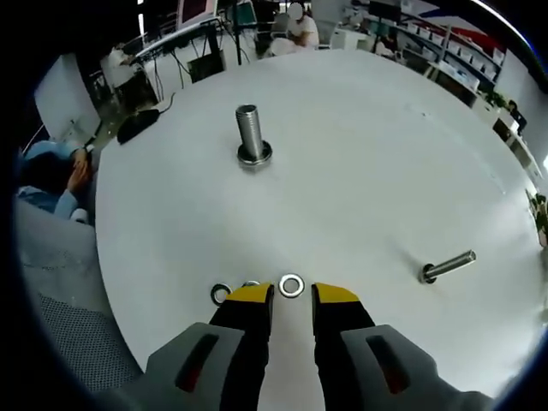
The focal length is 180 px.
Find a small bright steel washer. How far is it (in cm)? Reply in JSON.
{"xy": [292, 285], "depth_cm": 12.6}
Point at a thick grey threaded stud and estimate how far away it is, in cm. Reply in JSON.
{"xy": [252, 135], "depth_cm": 14.9}
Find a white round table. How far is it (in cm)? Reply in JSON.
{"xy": [368, 163], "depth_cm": 18.6}
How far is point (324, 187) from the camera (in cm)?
17.0
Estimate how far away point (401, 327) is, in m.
0.099
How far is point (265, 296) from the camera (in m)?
0.090
